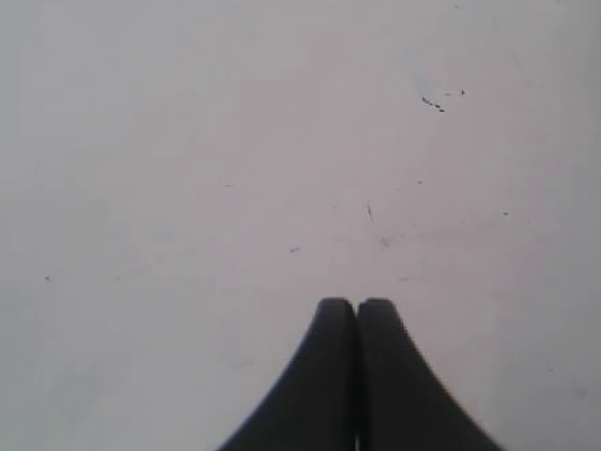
camera to the spot at pixel column 469, row 76 distance pls
A) 315mm B) 34mm C) 72mm D) 150mm

A) 315mm

camera to the spot at pixel column 416, row 240 distance pls
A) 492mm B) 260mm

B) 260mm

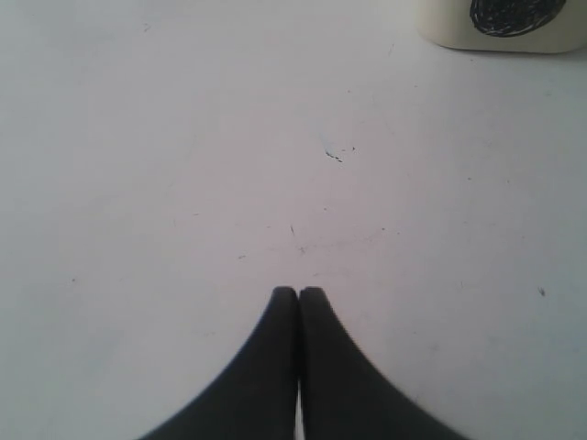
camera to the spot at pixel column 94, row 205 distance pls
A) 292mm B) 497mm

A) 292mm

camera to the spot at pixel column 89, row 196 distance pls
A) 114mm B) 184mm C) 297mm

C) 297mm

